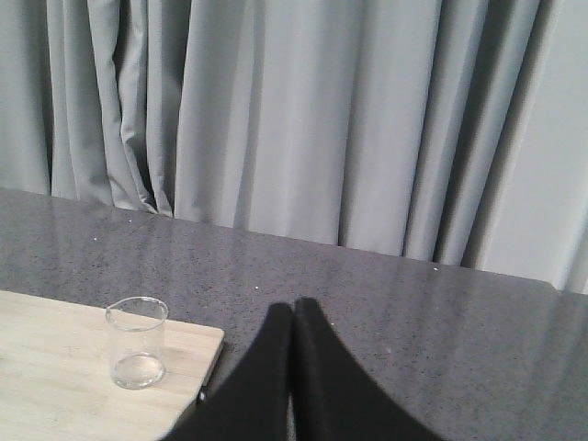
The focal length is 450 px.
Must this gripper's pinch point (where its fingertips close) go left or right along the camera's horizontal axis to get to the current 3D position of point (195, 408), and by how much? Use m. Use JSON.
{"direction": "left", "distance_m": 0.086}

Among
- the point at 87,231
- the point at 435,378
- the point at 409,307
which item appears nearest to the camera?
the point at 435,378

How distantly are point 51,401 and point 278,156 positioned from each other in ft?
1.633

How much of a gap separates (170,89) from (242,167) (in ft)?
0.556

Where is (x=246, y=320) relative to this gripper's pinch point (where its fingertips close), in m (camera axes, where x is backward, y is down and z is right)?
(-0.407, 0.095, -0.060)

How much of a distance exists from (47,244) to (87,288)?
140mm

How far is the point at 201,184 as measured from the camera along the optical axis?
0.777 metres

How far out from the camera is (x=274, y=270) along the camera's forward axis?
652 mm

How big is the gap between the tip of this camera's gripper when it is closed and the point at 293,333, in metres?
0.022

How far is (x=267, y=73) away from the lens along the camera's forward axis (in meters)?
0.737

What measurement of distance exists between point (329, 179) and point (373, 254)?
14.5 cm

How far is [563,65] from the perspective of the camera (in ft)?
2.080

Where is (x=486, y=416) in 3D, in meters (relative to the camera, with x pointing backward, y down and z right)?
(-0.425, 0.193, 0.177)

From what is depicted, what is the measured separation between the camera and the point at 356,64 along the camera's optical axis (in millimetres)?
700

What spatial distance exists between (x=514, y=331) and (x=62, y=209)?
2.341ft

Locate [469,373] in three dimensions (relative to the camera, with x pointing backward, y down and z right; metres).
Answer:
(-0.483, 0.173, 0.183)

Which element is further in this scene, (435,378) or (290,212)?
(290,212)

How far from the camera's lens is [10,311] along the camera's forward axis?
453 mm

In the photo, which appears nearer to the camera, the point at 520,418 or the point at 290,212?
the point at 520,418

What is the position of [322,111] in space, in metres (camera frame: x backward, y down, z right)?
(-0.702, -0.155, 0.040)

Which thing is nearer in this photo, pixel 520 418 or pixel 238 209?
pixel 520 418

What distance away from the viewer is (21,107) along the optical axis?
768 mm

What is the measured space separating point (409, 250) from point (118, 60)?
0.562 meters

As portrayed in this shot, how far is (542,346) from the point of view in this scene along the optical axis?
55.0 centimetres

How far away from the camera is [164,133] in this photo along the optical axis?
2.433 feet

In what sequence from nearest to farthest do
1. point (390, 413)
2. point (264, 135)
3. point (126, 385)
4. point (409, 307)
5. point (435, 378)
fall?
point (390, 413) < point (126, 385) < point (435, 378) < point (409, 307) < point (264, 135)

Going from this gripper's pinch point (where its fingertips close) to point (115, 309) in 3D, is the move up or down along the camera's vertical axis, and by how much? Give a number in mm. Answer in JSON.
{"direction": "down", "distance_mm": 52}
